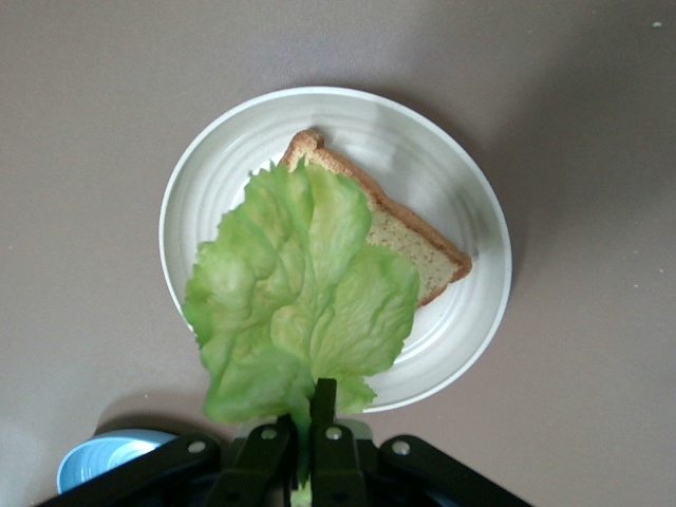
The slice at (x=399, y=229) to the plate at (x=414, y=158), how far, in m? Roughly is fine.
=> 0.04 m
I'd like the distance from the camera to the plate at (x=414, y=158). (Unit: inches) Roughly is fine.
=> 8 in
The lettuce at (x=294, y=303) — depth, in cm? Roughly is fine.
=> 14 cm
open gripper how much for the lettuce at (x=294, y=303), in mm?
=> 81 mm
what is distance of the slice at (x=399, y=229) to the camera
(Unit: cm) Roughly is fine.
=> 22 cm
